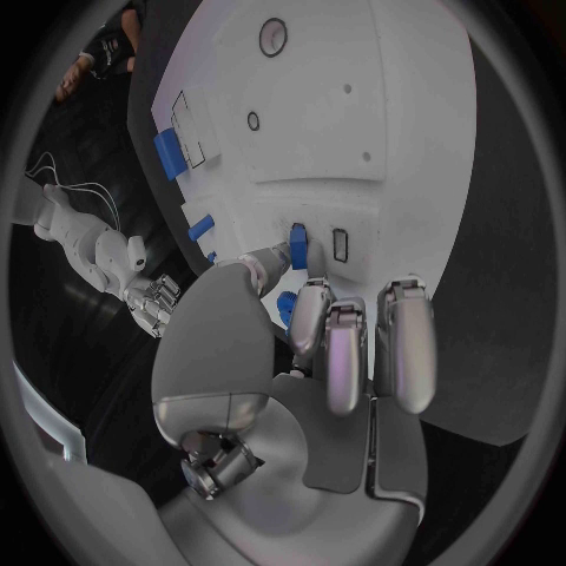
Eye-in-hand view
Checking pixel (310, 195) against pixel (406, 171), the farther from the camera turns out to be pixel (310, 195).
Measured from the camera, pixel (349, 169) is 0.080 m away.
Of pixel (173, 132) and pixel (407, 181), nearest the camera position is pixel (407, 181).
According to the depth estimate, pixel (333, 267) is 0.132 m from the camera.
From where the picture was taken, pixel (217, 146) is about 0.137 m away.
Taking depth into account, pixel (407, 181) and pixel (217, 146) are 0.170 m apart.
